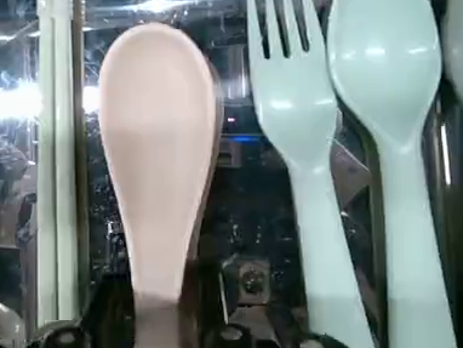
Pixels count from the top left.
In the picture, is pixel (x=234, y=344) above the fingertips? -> Nope.
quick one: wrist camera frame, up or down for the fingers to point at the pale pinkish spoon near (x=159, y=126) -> Up.
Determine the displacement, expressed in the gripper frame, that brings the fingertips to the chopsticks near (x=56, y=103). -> 1.5 inches to the left, then 2.4 inches up, then 0.5 inches forward.
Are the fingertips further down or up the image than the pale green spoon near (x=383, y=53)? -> Down.
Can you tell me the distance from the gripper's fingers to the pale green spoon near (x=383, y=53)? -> Roughly 4.0 inches.
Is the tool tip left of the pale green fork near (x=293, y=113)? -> Yep.
